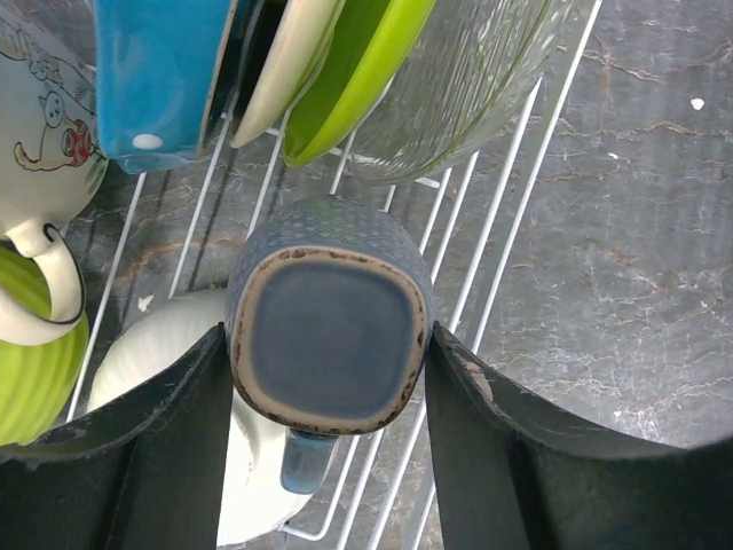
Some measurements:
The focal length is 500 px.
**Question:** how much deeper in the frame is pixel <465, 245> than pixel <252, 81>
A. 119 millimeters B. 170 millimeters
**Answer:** A.

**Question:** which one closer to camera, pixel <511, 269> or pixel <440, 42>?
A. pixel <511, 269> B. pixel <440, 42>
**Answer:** B.

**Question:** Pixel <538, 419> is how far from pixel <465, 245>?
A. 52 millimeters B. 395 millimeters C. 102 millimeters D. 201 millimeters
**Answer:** D.

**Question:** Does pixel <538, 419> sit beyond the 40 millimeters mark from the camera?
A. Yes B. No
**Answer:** A.

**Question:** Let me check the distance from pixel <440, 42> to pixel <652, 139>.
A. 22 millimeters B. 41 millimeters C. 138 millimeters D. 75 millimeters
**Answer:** C.

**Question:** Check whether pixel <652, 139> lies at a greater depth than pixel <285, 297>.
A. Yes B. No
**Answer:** A.

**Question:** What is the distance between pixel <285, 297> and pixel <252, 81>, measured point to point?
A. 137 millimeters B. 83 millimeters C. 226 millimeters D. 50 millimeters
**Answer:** B.

